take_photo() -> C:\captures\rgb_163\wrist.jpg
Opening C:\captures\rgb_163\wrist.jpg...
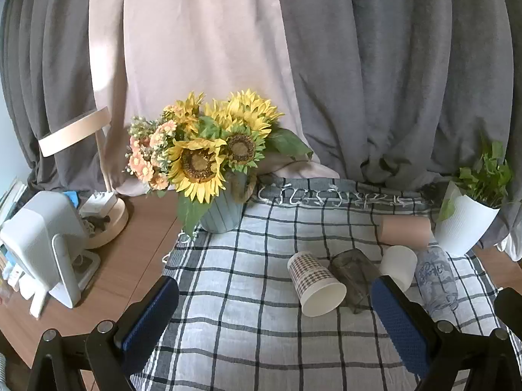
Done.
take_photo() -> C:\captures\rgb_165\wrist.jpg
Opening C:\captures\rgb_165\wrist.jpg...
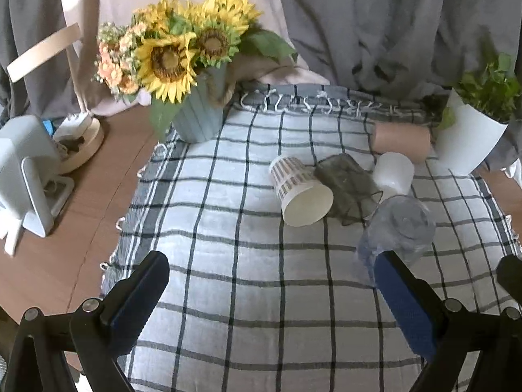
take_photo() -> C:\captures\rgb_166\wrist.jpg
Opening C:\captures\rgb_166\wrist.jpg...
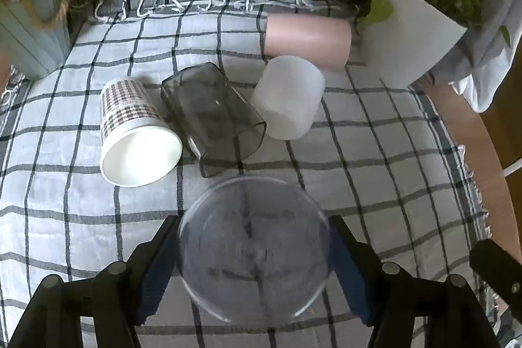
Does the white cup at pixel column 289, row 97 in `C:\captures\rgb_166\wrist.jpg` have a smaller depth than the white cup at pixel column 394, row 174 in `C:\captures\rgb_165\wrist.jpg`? yes
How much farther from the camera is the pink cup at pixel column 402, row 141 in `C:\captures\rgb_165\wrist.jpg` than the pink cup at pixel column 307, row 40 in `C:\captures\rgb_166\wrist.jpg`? 12.6 cm
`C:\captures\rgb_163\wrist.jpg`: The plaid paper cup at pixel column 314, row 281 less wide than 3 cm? no
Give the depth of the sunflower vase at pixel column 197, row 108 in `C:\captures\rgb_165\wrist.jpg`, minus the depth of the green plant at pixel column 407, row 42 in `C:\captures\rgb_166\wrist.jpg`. 14.0 cm
